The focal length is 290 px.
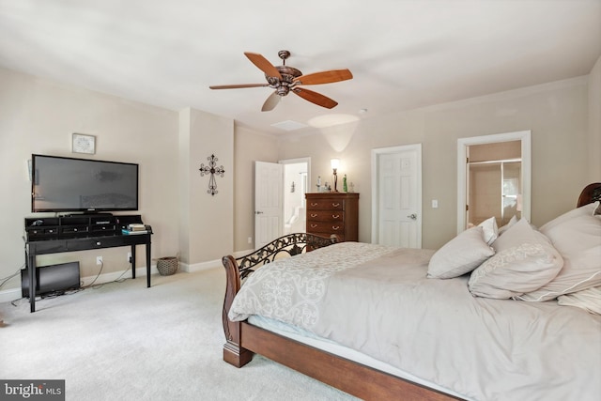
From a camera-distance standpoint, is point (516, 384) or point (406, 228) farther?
point (406, 228)

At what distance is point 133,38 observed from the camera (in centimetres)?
263

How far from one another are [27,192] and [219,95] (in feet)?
8.26

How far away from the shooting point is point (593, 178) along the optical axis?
10.5 feet

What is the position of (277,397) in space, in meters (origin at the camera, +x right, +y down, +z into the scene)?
(-0.13, 1.13, 1.68)

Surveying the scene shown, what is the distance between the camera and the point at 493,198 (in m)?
6.10

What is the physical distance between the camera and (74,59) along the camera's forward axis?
3.02 m

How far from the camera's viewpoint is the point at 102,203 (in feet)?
12.5

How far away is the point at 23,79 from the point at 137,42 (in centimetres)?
179

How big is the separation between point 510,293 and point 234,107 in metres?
4.19

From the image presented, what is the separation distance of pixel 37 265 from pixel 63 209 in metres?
0.70

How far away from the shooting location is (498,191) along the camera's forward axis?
6.03 m

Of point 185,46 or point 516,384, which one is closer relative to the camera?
point 516,384

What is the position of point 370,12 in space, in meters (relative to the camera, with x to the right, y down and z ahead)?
(0.54, -1.45, 2.25)

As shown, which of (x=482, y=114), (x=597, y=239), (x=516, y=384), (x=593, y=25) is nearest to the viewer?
(x=516, y=384)

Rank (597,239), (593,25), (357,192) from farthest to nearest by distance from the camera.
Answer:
(357,192) → (593,25) → (597,239)

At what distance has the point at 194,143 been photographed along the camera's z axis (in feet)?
15.2

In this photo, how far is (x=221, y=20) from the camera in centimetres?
236

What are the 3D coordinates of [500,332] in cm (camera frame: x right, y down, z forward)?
(81, 54, 118)

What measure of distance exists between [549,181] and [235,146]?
190 inches

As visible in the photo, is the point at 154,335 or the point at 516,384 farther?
the point at 154,335

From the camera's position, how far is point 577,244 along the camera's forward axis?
53.7 inches

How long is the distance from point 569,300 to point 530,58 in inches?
110
